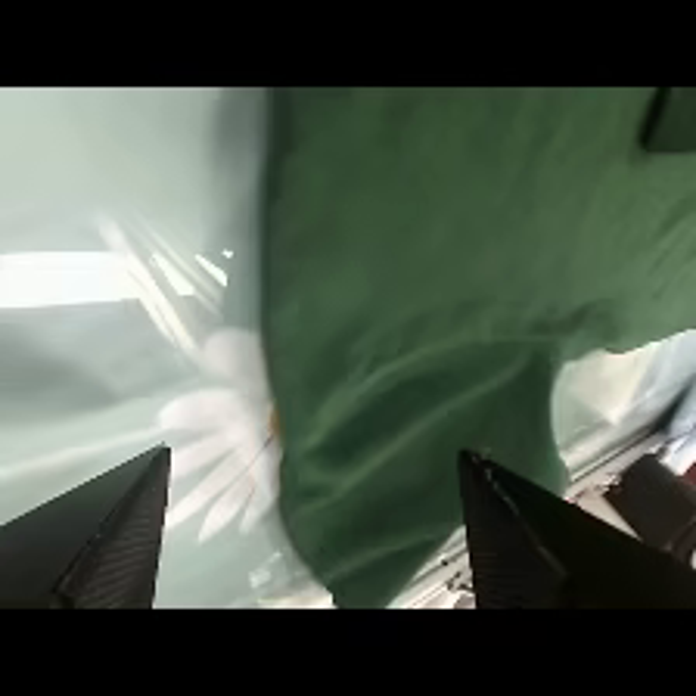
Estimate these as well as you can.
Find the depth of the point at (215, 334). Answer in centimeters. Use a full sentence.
From the viewpoint of this photo, the point at (215, 334) is 18 cm away.
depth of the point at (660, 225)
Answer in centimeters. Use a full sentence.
The point at (660, 225) is at a depth of 35 cm.
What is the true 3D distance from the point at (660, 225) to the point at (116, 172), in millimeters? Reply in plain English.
Straight-line distance, the point at (660, 225) to the point at (116, 172): 297 mm.
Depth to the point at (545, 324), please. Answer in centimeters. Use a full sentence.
The z-distance from the camera to the point at (545, 324) is 33 cm.
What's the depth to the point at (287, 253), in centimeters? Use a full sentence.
Along the camera's viewing axis, the point at (287, 253) is 18 cm out.
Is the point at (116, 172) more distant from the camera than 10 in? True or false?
False
